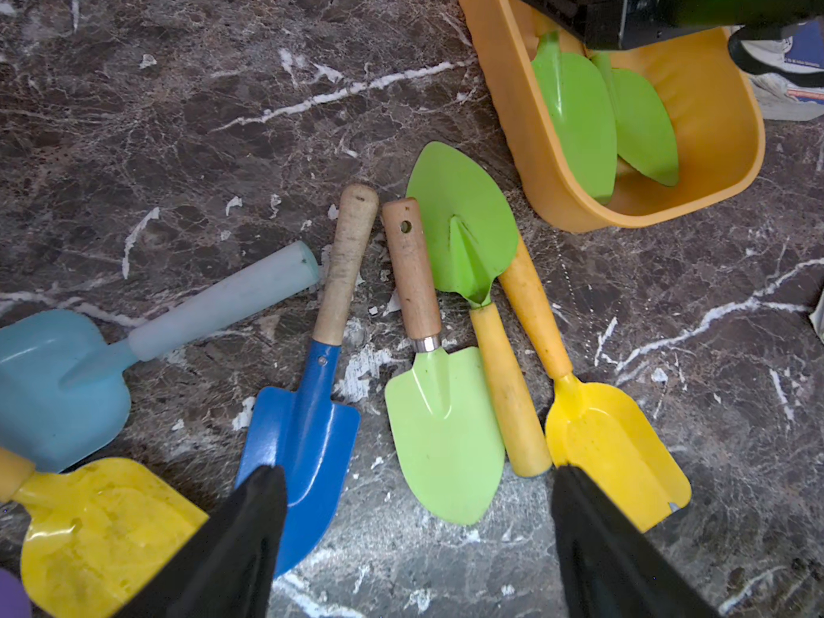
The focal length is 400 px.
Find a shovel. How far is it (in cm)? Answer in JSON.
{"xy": [440, 412], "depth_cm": 25.1}
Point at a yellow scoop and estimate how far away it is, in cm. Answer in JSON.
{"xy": [112, 520], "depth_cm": 20.9}
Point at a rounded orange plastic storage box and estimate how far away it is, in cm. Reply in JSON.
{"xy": [701, 86], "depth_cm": 29.4}
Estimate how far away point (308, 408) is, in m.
0.230
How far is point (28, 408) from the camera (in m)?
0.201
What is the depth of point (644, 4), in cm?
17.8
